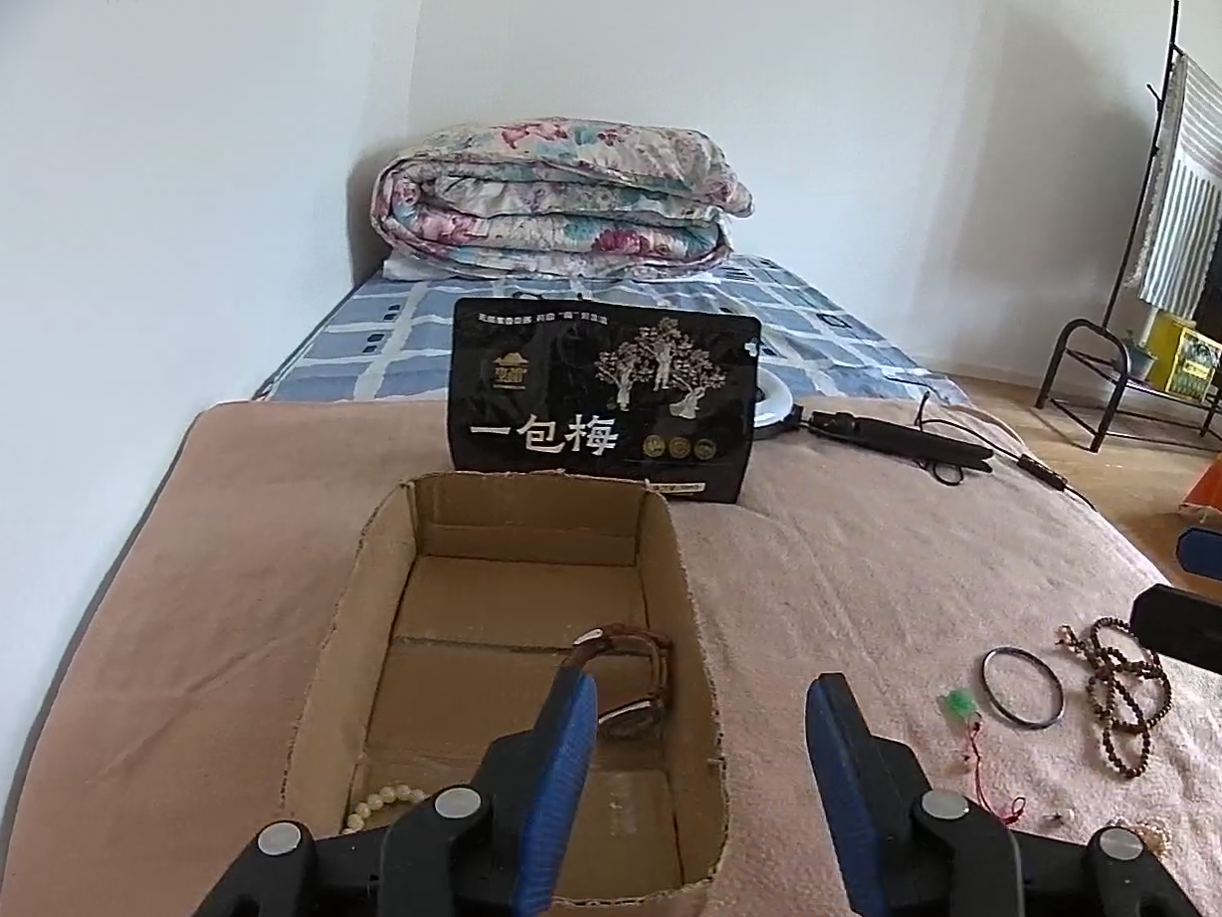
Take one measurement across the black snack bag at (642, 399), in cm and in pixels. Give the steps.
True size ≈ 23.4 cm
Endpoints: (450, 380), (753, 411)
Size in pixels = √((753 − 450)² + (411 − 380)²) = 305 px
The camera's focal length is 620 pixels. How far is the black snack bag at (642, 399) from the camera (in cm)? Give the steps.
Depth = focal length × true size / size in pixels = 620 × 23.4 / 305 = 47.6 cm
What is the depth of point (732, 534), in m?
0.472
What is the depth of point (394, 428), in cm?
52.5
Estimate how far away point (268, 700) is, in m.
0.271
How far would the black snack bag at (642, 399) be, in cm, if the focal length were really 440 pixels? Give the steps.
Depth = focal length × true size / size in pixels = 440 × 23.4 / 305 = 33.8 cm
